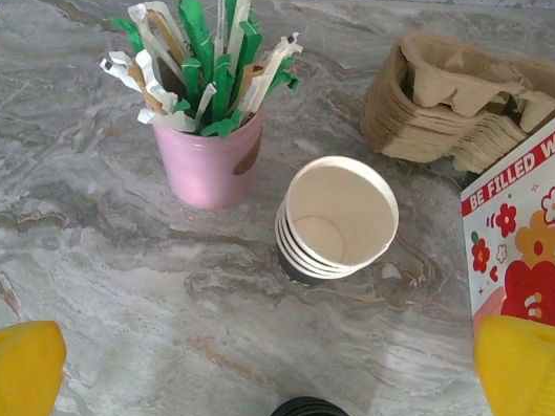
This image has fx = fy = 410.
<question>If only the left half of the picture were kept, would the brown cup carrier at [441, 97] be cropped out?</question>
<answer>yes</answer>
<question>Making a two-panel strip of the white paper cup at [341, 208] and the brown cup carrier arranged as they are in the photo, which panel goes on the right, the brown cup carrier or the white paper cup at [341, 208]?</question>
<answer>the brown cup carrier</answer>
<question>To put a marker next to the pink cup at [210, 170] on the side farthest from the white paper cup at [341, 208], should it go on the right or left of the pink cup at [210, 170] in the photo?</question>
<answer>left</answer>
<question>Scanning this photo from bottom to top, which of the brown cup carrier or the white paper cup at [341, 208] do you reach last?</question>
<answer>the brown cup carrier</answer>
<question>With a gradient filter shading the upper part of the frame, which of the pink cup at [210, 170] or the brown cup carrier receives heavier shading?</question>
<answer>the brown cup carrier</answer>
